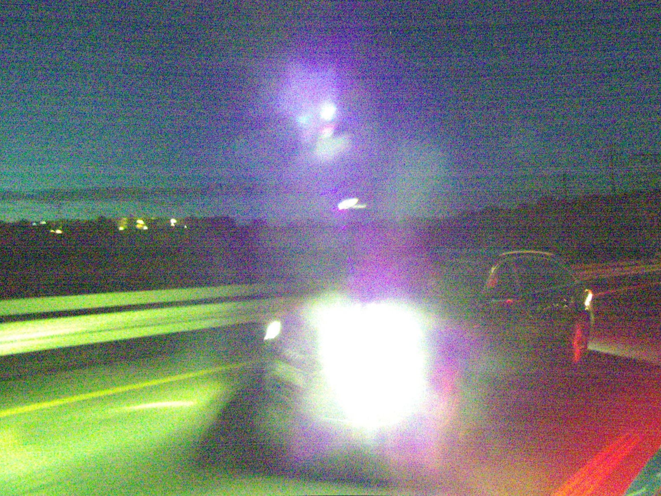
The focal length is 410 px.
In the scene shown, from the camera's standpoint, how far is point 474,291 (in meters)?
4.71

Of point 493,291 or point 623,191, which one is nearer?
point 493,291

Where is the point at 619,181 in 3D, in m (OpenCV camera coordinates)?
(45.26, -9.95, 62.29)

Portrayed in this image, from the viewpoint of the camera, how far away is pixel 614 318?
8.22 meters

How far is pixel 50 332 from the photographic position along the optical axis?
257ft

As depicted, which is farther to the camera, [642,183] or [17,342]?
[17,342]

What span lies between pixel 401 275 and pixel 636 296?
10.6 metres

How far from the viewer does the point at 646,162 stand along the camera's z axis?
5884cm

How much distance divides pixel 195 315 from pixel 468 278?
158 ft

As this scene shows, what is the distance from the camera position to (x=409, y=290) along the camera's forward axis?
14.8 ft

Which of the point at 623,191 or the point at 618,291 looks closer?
the point at 618,291

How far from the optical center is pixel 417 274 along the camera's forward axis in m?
4.70

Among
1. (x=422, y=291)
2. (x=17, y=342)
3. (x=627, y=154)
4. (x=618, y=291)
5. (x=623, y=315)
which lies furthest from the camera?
(x=17, y=342)

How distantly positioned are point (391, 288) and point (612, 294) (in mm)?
10929

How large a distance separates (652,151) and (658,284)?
59.7 metres

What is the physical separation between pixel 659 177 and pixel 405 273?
7918 centimetres

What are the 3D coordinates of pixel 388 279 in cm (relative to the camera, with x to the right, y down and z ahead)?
(73, 38, 506)

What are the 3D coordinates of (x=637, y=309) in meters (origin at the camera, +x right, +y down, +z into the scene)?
(7.17, 1.38, 9.33)

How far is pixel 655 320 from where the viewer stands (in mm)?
7885

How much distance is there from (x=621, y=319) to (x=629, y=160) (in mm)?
68993

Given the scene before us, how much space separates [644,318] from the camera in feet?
26.7

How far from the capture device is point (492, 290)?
4806 mm

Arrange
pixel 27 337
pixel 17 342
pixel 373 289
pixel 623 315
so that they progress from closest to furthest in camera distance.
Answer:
pixel 373 289 → pixel 623 315 → pixel 27 337 → pixel 17 342
